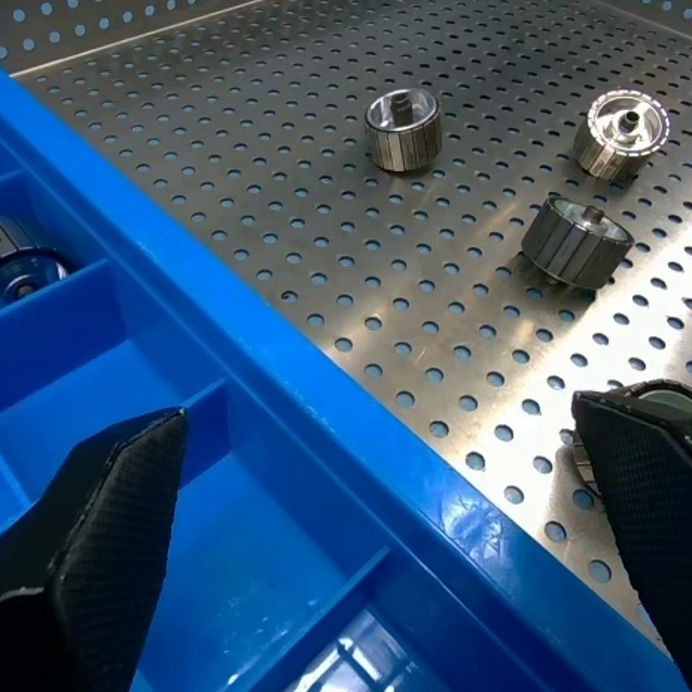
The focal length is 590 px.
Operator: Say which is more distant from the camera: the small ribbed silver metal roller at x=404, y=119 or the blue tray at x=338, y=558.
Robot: The small ribbed silver metal roller
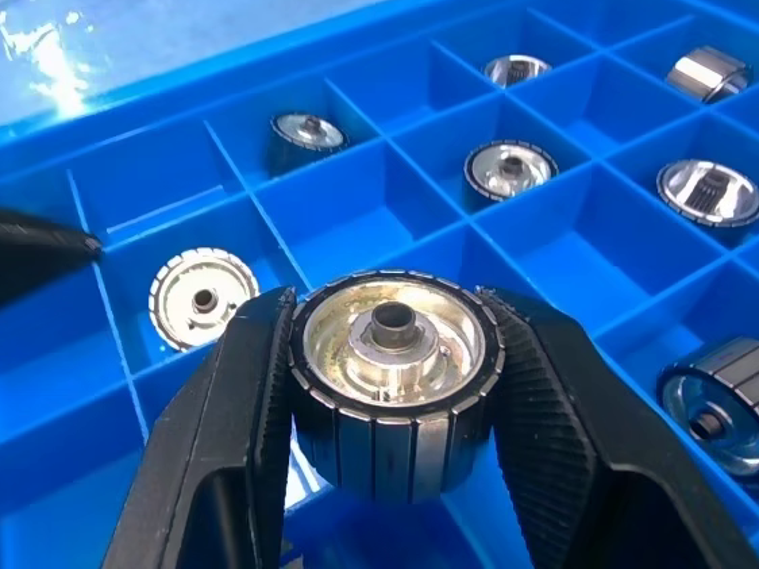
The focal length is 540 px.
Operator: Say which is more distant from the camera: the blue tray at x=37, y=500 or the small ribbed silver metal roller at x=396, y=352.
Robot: The blue tray
